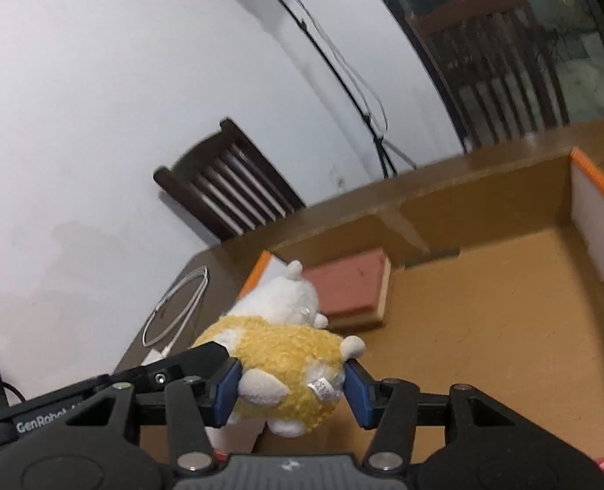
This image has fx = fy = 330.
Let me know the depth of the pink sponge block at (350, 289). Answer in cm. 28.2 cm
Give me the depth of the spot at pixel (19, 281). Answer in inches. 18.0 in
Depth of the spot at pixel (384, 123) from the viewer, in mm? 1637 mm
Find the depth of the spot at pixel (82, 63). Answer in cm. 65.0 cm
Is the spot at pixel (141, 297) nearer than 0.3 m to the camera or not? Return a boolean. false
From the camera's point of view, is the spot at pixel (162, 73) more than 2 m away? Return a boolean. false
